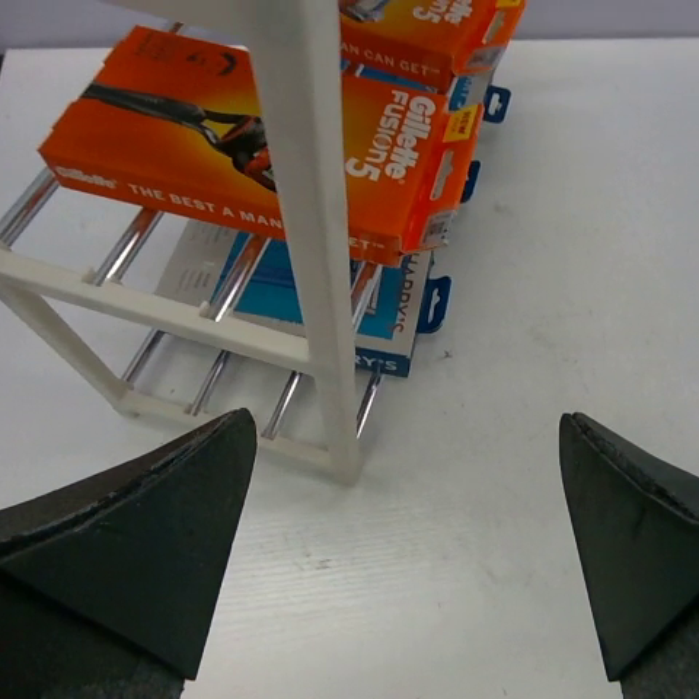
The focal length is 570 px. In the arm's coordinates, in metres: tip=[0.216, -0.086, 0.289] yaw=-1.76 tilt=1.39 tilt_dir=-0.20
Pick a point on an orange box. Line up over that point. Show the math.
Orange box: pixel (428, 42)
Where the gripper would land: (384, 576)
Error right in the picture ≈ 0.006 m
Error up in the picture ≈ 0.257 m
Picture right, in the arm's axes = (cos(yaw), sin(yaw)) = (cos(-1.76), sin(-1.76)) = (-0.188, -0.982)
Picture up, in the arm's axes = (-sin(yaw), cos(yaw)) = (0.982, -0.188)
Move = error right · picture right + error up · picture up = 0.006 · (-0.188, -0.982) + 0.257 · (0.982, -0.188) = (0.251, -0.054) m
New position = tip + move = (0.216, -0.086) + (0.251, -0.054) = (0.467, -0.140) m
Length of the move = √(0.251² + (-0.054)²) = 0.257 m
Already lined up (within 0.02 m)? 0.257 ≥ 0.02, so no
